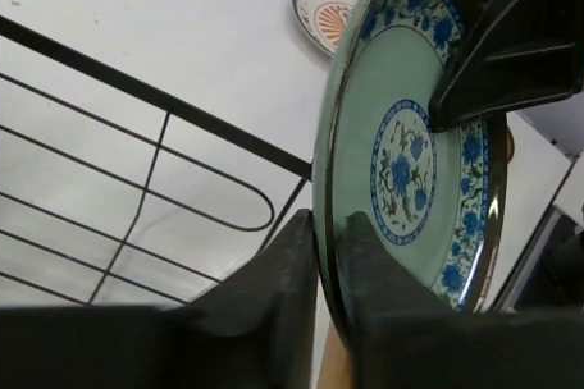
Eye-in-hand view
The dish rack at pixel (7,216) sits 14.4 inches from the camera.
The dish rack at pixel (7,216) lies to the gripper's left.
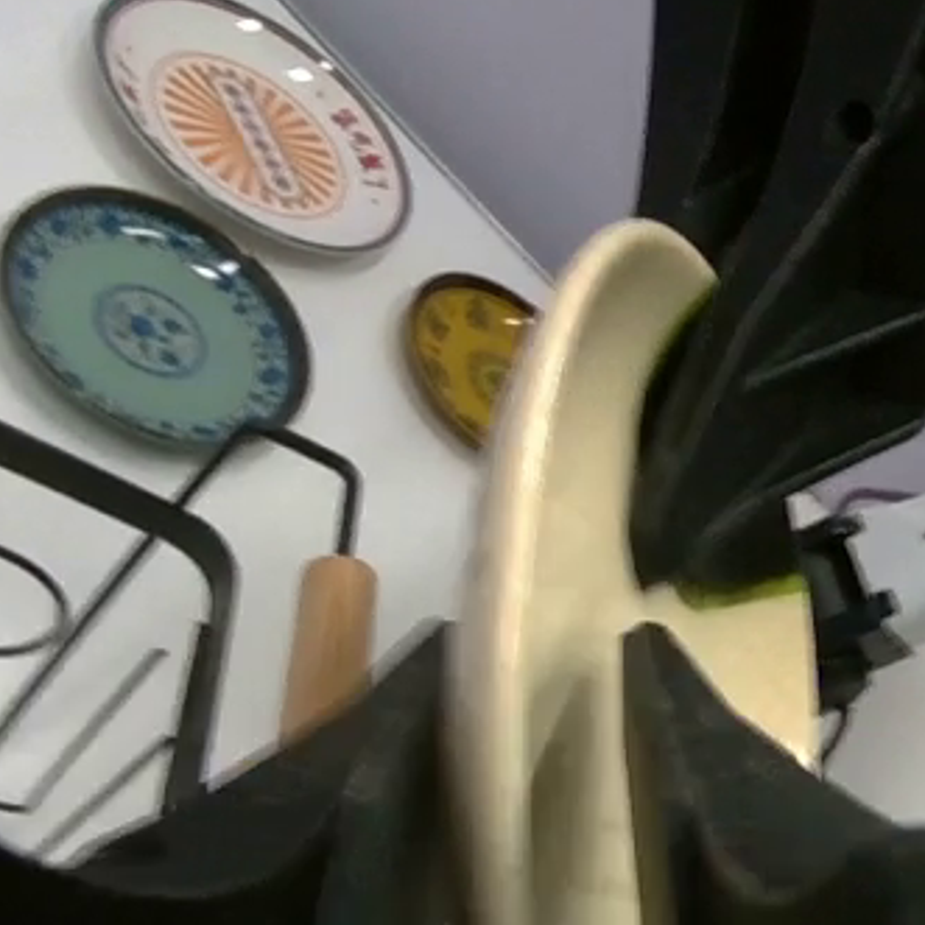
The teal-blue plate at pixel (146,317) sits 20.3 inches from the camera.
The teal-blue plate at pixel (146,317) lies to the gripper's left.
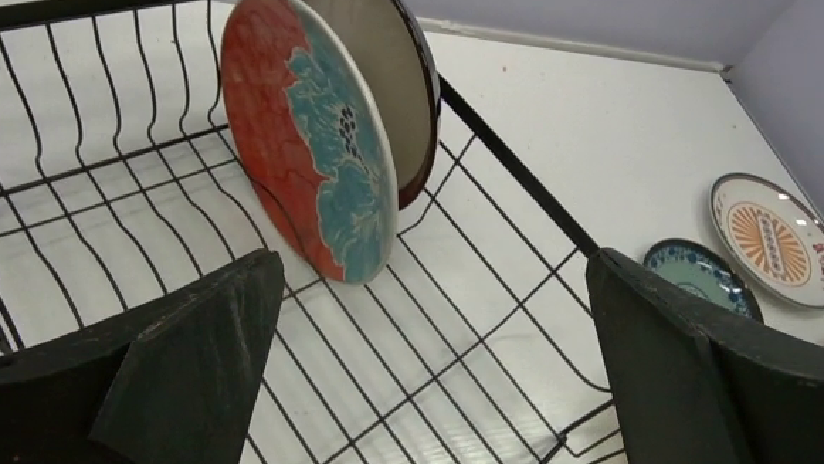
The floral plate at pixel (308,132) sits 15.5 inches from the camera.
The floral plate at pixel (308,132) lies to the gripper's left.
